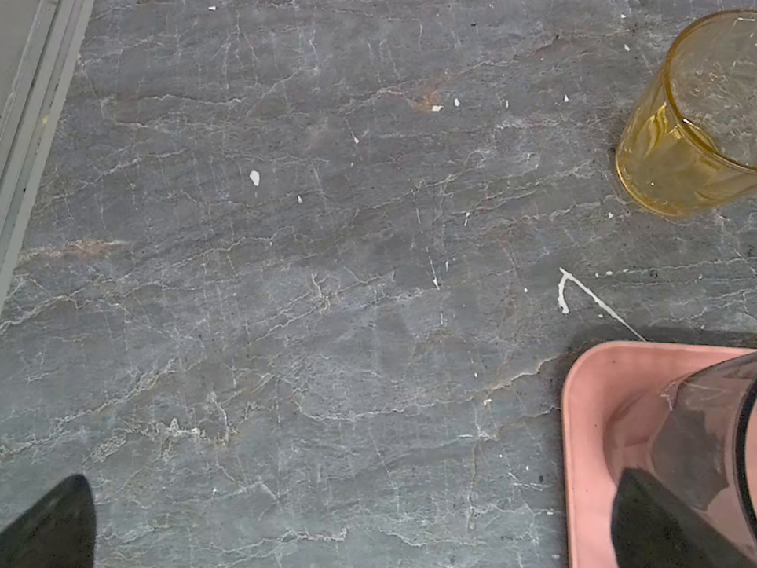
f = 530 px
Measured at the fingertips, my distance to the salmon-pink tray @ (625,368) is 25.3 centimetres.
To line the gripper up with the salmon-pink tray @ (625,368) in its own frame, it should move 15.3 centimetres right and 11.8 centimetres down.
